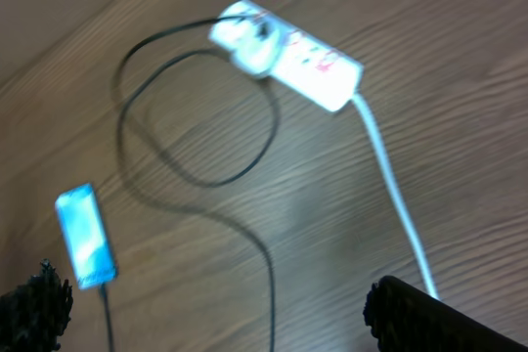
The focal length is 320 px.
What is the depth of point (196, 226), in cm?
46.9
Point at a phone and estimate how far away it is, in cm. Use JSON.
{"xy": [75, 203], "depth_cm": 51.9}
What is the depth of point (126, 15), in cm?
50.8
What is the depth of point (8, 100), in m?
0.58
